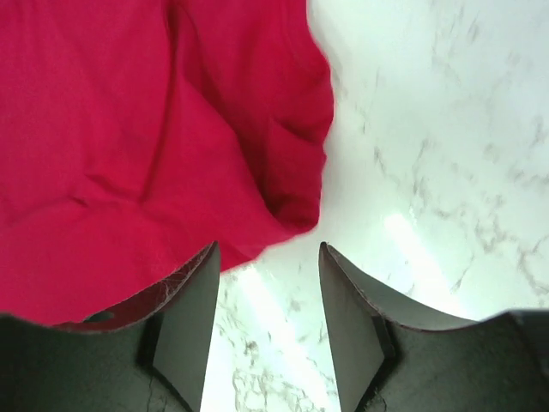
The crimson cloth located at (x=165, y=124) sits 6.6 in from the gripper's fingertips.
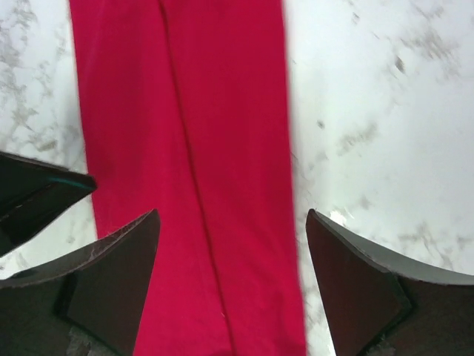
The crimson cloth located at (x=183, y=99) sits 6.5 in from the gripper's fingertips.
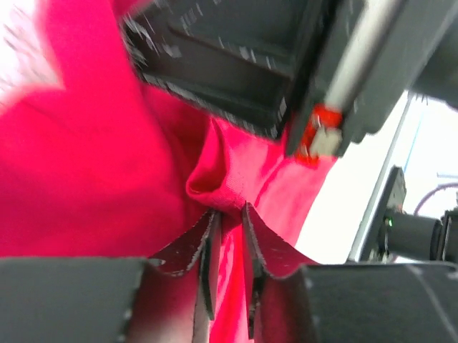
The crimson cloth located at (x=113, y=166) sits 2.4 in from the gripper's fingertips.
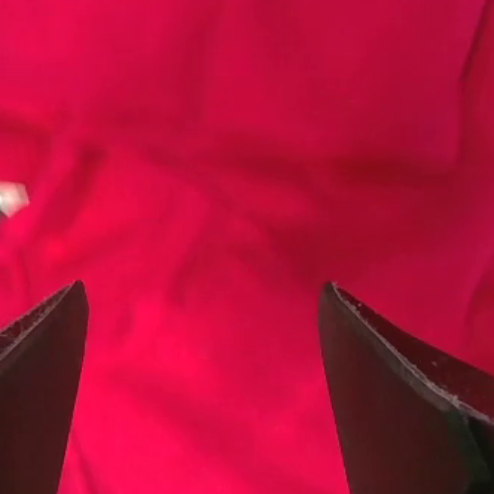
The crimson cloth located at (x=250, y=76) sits 2.8 in from the gripper's fingertips.
